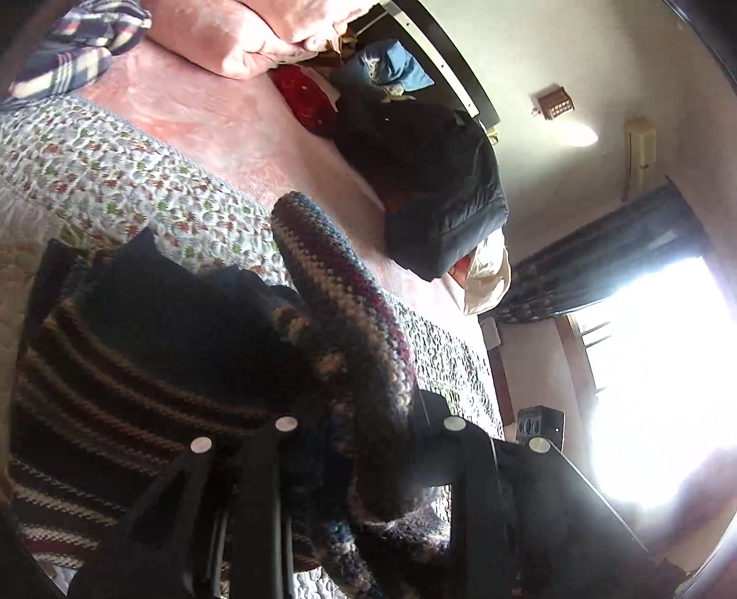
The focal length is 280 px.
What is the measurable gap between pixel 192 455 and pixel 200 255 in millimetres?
238

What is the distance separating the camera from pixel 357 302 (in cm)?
10.4

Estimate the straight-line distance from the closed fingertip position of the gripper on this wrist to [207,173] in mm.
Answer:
322

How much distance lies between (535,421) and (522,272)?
242.7 cm

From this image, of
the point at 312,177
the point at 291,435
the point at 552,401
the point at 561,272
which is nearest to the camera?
the point at 291,435

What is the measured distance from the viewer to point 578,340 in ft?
6.104

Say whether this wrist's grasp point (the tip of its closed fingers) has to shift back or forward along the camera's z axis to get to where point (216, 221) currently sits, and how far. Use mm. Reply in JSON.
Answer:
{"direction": "forward", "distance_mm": 142}

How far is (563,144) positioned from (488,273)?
65.92 inches

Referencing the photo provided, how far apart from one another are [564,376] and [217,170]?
246.4 centimetres

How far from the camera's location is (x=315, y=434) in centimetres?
7.9

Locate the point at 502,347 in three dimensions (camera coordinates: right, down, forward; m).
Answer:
(1.154, 0.388, 2.269)

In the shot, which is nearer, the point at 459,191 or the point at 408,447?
the point at 408,447

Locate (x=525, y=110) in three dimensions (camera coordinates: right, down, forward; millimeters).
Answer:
(1005, -1248, 1314)

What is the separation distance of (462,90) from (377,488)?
1.756 m

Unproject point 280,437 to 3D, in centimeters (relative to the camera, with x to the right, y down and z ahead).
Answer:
(-2.7, 4.0, 7.4)

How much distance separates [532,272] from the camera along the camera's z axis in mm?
2244

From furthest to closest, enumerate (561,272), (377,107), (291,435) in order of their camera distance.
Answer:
(561,272), (377,107), (291,435)

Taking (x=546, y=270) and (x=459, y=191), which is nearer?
(x=459, y=191)

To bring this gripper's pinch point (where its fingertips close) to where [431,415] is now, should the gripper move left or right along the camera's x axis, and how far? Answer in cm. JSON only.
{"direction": "right", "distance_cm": 2.1}

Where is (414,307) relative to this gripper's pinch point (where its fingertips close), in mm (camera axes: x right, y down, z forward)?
(93, -26, 457)

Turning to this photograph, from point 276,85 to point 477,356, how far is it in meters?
0.923

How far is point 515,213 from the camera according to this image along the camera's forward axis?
220.2cm

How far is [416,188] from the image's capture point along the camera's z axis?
0.617 metres

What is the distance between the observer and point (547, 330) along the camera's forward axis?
2.045m

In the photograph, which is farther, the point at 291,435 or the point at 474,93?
the point at 474,93

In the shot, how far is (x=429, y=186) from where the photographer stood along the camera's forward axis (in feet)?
1.934

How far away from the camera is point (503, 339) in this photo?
89.95 inches
